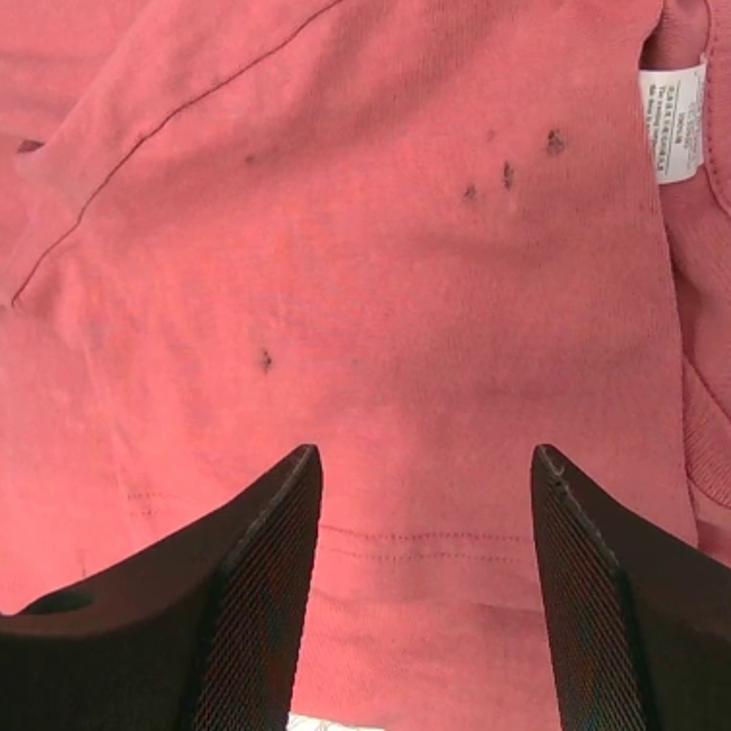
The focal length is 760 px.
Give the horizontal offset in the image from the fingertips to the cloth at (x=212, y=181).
5.9 cm left

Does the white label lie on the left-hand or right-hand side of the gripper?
Right

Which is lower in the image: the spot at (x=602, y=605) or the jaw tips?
The spot at (x=602, y=605)

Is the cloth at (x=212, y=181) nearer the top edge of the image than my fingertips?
Yes

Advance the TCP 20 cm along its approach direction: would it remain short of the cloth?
No

